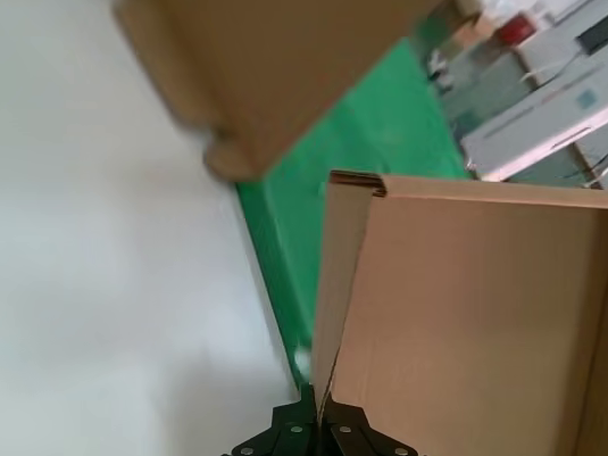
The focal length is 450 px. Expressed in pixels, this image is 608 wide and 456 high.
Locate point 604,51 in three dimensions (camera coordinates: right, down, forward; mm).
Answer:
(1309, -769, 2003)

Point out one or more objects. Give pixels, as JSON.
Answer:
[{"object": "box", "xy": [486, 328]}]

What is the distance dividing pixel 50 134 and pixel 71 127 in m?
0.02

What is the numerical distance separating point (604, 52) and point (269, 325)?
227.7 centimetres

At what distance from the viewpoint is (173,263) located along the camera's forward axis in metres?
0.33

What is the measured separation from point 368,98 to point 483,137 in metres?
1.91

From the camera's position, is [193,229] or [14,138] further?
[193,229]

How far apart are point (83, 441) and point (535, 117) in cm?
240.0

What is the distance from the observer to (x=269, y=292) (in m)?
0.38

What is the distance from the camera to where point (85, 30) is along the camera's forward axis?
1.245 ft

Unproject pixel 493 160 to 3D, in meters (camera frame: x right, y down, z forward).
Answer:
(0.977, -0.345, 2.342)

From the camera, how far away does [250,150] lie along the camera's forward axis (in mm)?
392

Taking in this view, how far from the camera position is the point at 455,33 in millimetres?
4721

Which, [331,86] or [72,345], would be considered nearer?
[72,345]

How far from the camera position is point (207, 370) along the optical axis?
12.18 inches

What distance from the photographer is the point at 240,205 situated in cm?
39.7

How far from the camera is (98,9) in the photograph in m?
0.40

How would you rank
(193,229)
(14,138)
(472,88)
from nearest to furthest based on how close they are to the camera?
(14,138) → (193,229) → (472,88)
